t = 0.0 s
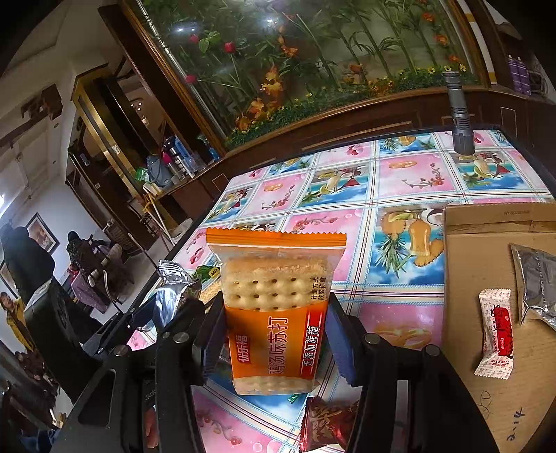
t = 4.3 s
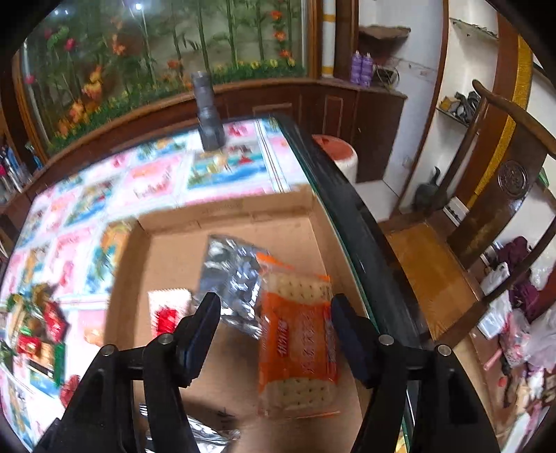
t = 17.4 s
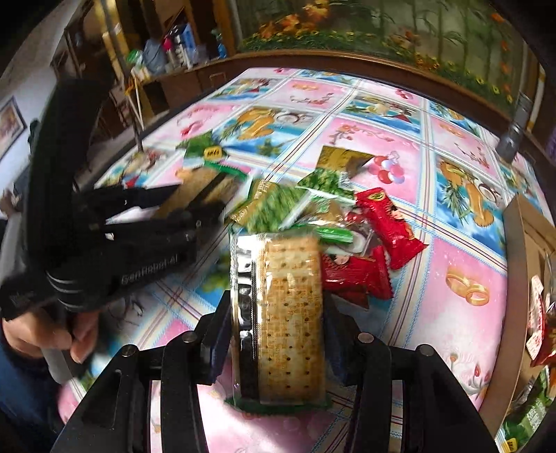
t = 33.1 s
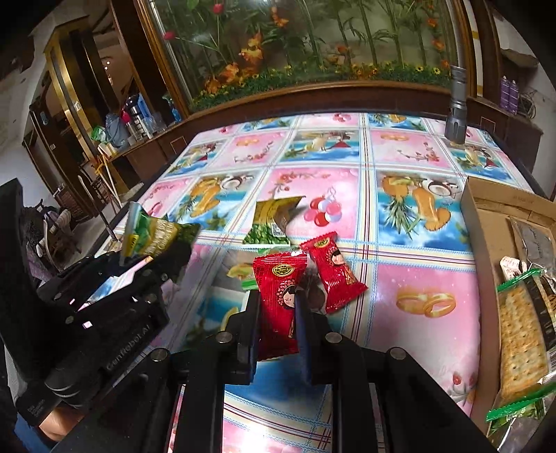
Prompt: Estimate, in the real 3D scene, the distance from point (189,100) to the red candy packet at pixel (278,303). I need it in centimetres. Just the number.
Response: 150.7

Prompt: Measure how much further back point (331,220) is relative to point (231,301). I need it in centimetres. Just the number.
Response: 3.0

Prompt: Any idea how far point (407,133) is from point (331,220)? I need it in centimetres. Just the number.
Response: 27.5

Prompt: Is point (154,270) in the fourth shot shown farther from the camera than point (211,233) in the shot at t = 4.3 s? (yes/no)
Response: No

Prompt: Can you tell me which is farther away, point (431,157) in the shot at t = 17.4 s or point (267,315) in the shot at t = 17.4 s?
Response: point (431,157) in the shot at t = 17.4 s

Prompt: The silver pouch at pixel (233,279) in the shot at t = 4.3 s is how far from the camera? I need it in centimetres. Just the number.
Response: 16.7

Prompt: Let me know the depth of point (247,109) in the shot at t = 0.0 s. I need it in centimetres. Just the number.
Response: 116.5

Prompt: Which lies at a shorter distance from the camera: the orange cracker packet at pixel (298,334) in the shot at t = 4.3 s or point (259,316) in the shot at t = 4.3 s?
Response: orange cracker packet at pixel (298,334) in the shot at t = 4.3 s

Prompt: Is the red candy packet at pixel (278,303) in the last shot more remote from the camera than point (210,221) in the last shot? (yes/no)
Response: No

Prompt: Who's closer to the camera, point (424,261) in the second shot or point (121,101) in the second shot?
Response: point (424,261) in the second shot

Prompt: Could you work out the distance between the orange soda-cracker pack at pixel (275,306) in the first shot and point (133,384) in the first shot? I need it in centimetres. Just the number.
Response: 7.4

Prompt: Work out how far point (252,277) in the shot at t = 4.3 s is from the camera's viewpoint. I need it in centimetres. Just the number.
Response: 16.9

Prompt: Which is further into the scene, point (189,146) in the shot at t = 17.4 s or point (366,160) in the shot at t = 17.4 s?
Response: point (189,146) in the shot at t = 17.4 s

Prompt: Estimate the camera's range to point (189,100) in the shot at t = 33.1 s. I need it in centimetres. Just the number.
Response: 112.0

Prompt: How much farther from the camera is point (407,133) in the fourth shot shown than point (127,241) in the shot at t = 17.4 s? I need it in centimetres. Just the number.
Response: 21.5

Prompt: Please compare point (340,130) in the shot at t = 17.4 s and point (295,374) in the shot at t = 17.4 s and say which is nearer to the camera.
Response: point (295,374) in the shot at t = 17.4 s

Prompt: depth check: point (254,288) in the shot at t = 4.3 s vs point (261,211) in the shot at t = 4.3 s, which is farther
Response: point (261,211) in the shot at t = 4.3 s

